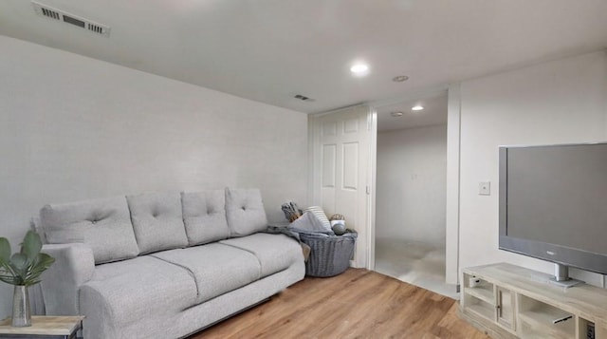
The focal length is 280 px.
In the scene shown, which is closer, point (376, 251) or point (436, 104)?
point (436, 104)

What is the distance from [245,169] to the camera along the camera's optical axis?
133 inches

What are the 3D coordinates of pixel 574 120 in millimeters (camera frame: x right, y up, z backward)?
(1979, 361, -2051)

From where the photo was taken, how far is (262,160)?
3.58 m

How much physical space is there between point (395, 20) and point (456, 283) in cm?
236

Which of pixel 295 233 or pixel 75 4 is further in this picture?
pixel 295 233

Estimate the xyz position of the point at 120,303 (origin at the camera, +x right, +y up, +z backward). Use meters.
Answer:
(-0.99, -0.73, -1.52)

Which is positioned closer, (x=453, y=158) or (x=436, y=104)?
(x=453, y=158)

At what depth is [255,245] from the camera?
2545 mm

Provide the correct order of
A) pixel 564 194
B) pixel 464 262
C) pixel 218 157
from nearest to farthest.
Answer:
pixel 564 194 → pixel 464 262 → pixel 218 157

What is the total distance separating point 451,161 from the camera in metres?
2.67

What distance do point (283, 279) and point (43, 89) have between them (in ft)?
7.92

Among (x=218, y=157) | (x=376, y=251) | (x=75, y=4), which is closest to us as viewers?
(x=75, y=4)

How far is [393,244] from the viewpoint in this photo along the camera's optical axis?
4680mm

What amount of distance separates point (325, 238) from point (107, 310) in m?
2.01

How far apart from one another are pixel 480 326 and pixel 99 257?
276 cm

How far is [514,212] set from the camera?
2098mm

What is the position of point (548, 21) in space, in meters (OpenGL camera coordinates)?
(1.40, 0.84, -1.60)

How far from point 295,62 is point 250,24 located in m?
0.60

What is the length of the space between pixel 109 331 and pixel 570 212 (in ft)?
9.36

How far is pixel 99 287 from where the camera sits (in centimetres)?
158

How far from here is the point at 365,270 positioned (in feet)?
11.1

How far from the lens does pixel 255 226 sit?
3.00 m
